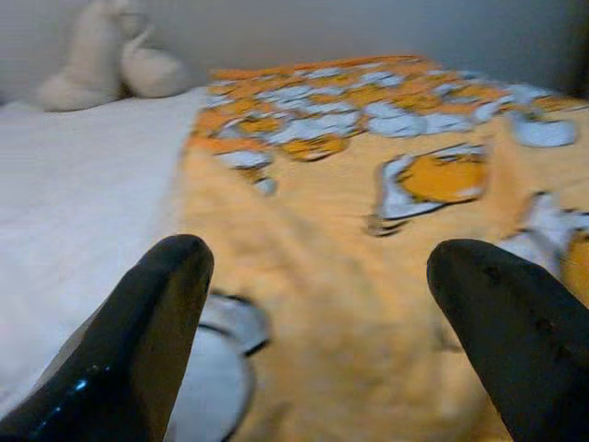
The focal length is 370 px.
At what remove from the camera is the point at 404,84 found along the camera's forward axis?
1.017 meters

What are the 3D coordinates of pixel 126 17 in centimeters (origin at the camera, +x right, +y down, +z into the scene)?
(-52.8, -63.3, 116.8)

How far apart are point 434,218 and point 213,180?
0.250 metres

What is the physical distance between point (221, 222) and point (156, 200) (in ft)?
0.745

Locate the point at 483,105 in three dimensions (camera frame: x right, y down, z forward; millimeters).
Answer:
(391, -232, 765)

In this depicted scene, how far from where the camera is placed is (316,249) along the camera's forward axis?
0.362 metres

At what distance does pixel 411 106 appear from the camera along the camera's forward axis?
32.65 inches

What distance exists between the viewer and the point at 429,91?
92.2cm

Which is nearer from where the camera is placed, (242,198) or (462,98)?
(242,198)

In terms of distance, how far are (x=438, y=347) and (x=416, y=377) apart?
31 millimetres

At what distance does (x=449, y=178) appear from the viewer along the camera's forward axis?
493 millimetres

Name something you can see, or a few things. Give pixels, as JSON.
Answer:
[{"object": "pale plush toy", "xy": [106, 55]}]

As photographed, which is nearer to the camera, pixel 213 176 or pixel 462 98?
pixel 213 176

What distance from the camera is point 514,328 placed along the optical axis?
0.071m

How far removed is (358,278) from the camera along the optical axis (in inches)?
13.73

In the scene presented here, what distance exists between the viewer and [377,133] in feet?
2.283

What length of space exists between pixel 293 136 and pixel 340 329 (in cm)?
47.0

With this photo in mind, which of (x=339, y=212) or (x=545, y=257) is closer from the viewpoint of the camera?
(x=545, y=257)
